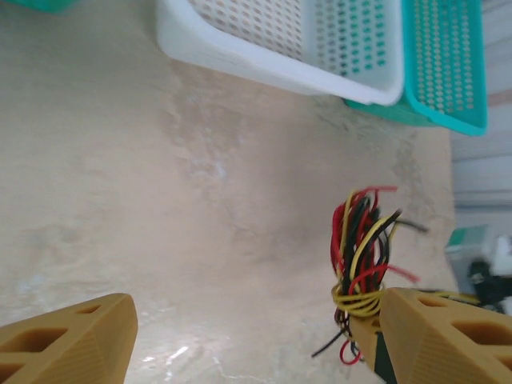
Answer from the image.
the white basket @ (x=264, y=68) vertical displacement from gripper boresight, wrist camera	5 cm up
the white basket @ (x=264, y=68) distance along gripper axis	16 cm
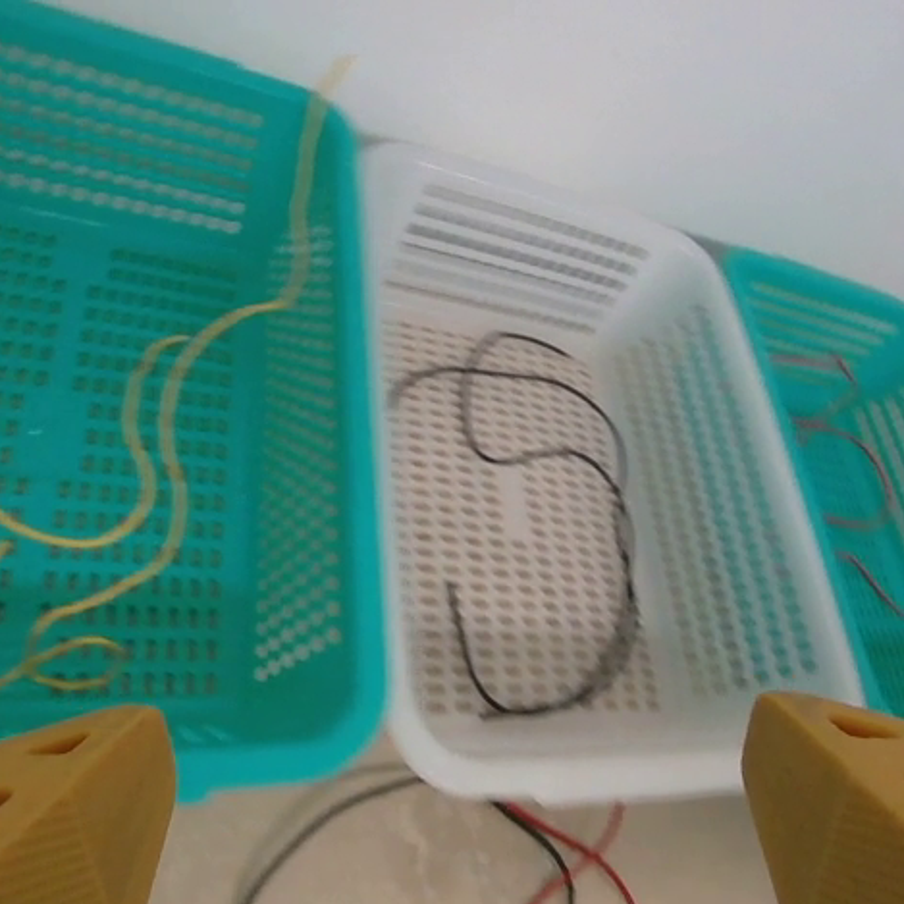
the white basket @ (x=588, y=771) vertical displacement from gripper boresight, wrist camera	17 cm down
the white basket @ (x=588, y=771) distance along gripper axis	14 cm
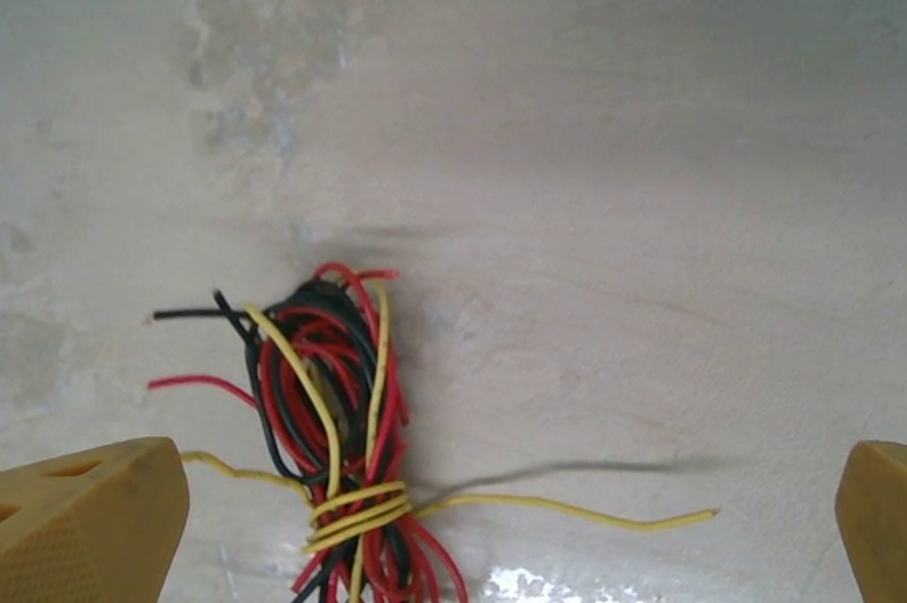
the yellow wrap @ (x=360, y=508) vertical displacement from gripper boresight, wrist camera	12 cm down
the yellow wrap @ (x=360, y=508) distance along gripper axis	9 cm
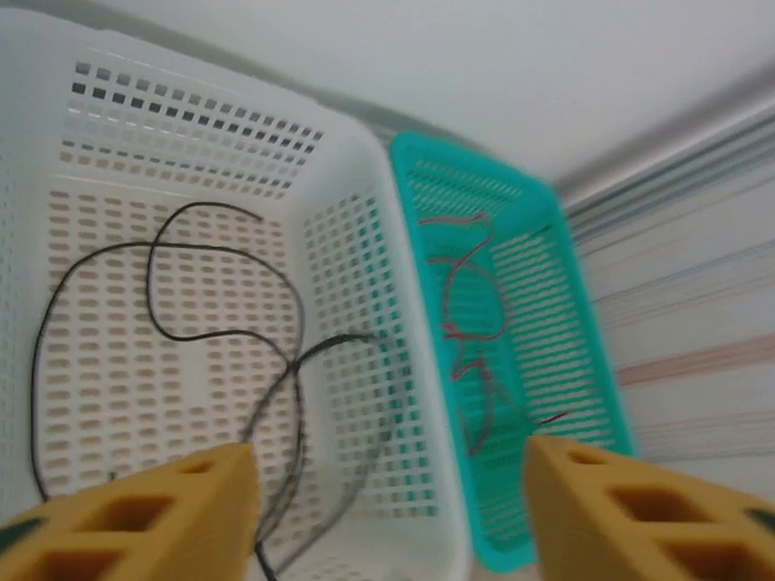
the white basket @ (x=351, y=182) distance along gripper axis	31 cm
